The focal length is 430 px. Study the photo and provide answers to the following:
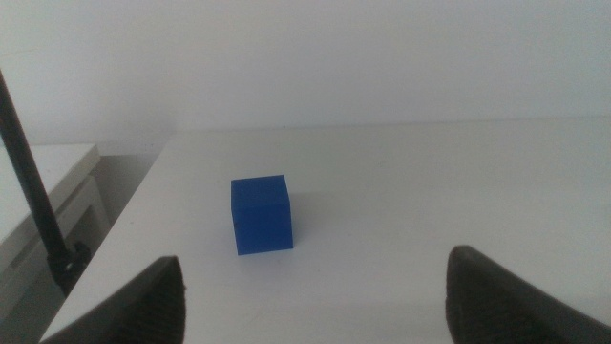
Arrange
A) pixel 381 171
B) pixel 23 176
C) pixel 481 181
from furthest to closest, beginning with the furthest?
pixel 381 171, pixel 481 181, pixel 23 176

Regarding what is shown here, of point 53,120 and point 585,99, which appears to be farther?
point 53,120

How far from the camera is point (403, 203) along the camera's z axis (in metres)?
0.45

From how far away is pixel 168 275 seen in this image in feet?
0.35

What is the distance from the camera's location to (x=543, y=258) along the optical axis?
360 mm

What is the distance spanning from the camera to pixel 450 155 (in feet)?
1.77

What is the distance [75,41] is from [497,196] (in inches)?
22.45

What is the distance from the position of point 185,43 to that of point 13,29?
0.770 ft

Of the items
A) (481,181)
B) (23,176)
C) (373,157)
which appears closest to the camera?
(23,176)

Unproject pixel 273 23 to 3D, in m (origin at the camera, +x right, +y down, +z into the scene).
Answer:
(-0.048, -0.199, 0.571)

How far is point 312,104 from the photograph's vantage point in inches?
24.50

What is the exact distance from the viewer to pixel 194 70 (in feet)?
1.98

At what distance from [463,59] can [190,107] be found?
0.39 meters

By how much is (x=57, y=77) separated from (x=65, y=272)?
0.979 ft

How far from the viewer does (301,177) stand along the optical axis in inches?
20.11

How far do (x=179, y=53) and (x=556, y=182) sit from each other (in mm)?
493

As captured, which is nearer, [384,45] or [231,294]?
[231,294]

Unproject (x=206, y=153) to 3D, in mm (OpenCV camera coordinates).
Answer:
(-141, -29, 587)

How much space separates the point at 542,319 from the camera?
7.8 centimetres

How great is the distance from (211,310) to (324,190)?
0.20 metres

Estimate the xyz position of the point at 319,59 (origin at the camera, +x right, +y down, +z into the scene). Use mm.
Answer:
(12, -157, 592)

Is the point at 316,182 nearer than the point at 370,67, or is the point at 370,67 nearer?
the point at 316,182

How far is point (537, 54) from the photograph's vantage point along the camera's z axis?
22.71 inches
